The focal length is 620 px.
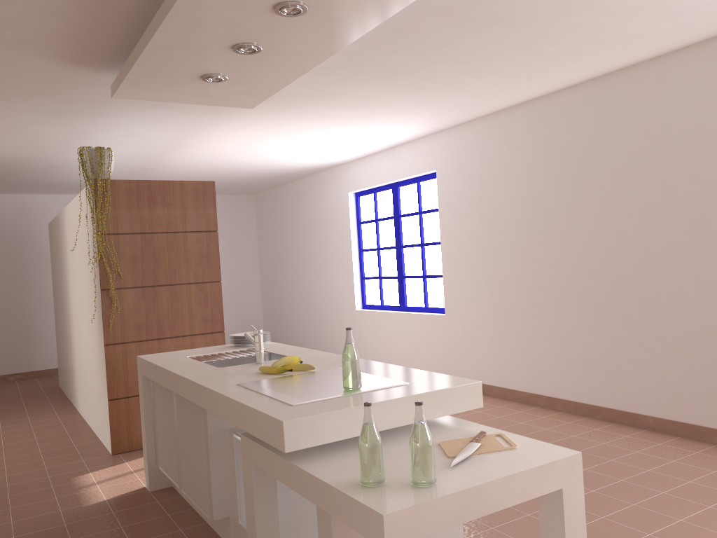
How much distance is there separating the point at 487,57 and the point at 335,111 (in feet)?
4.92

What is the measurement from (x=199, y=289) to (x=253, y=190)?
496 cm

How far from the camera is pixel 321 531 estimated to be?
81.3 inches

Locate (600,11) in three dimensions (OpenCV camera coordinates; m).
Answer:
(1.26, -1.34, 3.23)

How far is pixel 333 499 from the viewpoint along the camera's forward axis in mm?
1764

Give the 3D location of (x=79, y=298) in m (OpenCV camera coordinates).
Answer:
(-2.48, 0.26, 5.52)

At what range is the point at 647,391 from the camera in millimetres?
4281

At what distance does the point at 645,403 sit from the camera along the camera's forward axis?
4296 millimetres

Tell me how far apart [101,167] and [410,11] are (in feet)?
8.47

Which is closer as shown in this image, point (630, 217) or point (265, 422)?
point (265, 422)

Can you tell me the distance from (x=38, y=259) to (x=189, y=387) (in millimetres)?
6759

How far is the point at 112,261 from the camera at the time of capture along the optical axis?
4528mm

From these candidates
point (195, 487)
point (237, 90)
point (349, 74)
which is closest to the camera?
point (195, 487)

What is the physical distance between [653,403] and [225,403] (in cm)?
316

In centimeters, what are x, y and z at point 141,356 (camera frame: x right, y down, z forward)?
(-131, 53, 374)

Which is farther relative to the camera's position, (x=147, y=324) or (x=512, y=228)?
(x=512, y=228)

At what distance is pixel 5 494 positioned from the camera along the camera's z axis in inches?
149

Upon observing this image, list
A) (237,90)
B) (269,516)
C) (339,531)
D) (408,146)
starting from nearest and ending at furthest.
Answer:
(339,531)
(269,516)
(237,90)
(408,146)

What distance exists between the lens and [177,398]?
10.4 ft

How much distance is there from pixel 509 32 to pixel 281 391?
7.76 ft

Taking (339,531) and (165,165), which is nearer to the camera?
(339,531)

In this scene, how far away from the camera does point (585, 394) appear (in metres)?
4.72

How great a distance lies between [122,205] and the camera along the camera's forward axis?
15.0ft
